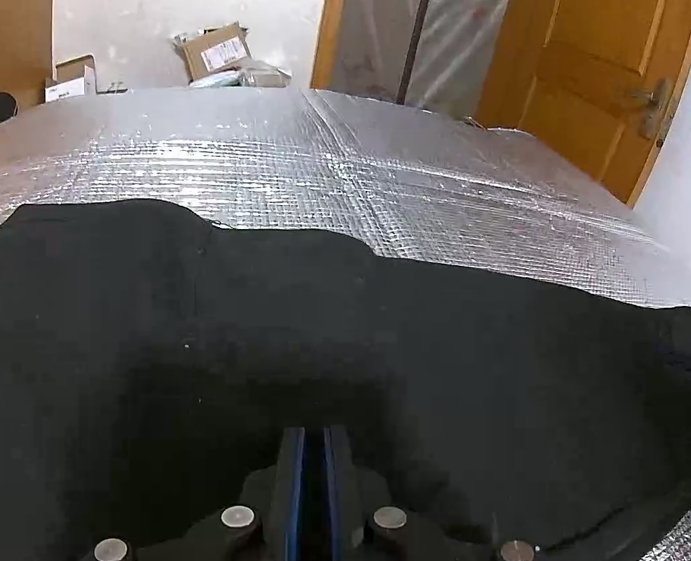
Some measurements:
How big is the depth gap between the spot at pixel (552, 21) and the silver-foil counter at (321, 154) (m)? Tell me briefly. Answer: 0.830 meters, approximately.
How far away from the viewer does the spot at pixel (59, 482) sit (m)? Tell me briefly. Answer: The camera is 0.082 meters from the spot at pixel (59, 482).
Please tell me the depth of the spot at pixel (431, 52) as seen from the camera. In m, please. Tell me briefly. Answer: That's 1.594 meters.
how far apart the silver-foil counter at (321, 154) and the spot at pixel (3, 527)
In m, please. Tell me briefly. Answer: That's roughly 0.349 meters.
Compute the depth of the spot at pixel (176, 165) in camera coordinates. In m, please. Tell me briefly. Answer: Estimated at 0.294 meters.
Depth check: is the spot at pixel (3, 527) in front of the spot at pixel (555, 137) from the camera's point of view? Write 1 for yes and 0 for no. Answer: 1
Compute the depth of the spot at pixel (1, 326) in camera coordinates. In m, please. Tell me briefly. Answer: That's 0.107 meters.
